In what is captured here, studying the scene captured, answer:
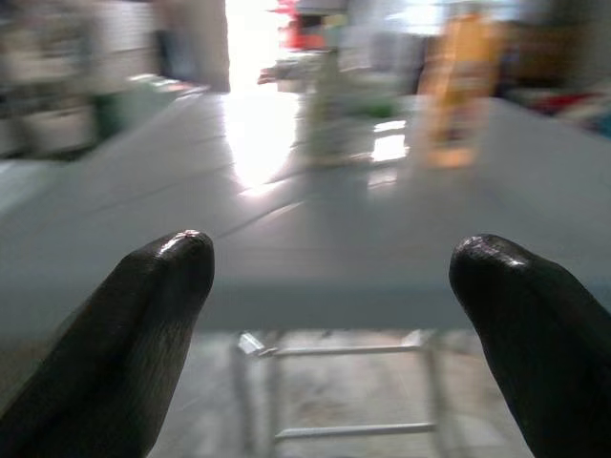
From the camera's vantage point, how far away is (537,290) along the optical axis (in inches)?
2.82

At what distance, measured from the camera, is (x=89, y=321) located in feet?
0.20

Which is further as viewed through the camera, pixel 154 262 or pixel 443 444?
pixel 443 444

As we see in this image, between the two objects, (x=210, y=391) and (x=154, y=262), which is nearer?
(x=154, y=262)

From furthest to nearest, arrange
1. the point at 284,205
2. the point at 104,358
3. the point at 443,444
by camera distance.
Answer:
1. the point at 443,444
2. the point at 284,205
3. the point at 104,358

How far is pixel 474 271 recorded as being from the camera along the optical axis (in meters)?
0.09

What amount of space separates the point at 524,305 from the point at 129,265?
0.08 metres

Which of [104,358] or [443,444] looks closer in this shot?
[104,358]

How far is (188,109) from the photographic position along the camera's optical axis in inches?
31.85

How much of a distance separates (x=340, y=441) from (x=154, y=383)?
89.7cm

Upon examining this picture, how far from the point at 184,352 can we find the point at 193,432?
0.89 metres

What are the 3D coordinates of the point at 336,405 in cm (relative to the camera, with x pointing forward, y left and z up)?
(92.3, -6.6, -42.0)

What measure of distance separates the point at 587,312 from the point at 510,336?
1.6 cm

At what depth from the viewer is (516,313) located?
76mm

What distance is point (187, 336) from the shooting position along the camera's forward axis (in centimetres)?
9.0

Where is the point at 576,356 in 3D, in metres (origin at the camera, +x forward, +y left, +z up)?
(0.062, -0.043, -0.020)

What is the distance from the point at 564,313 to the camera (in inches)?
2.60

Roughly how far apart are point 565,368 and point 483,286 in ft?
0.09

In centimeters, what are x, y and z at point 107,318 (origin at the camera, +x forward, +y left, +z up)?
(6.1, 3.2, -1.4)

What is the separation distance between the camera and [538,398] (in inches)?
2.76

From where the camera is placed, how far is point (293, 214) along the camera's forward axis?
1.093ft

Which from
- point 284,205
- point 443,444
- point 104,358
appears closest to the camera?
point 104,358
